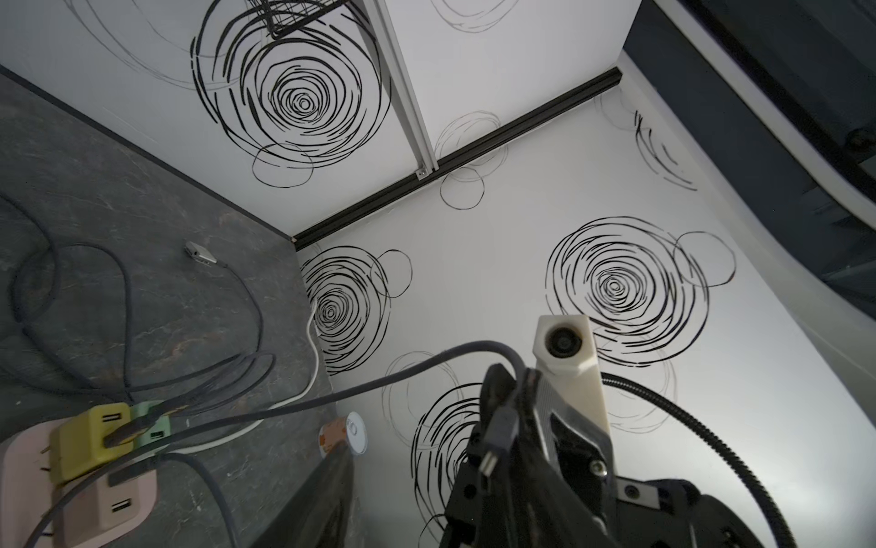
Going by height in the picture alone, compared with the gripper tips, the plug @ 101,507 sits lower.
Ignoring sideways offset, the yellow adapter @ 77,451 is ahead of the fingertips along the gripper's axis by 9 centimetres.
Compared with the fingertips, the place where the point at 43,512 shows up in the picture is lower.
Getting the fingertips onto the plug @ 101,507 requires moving 24 centimetres to the left, 15 centimetres down and 6 centimetres forward.
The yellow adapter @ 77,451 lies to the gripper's left.
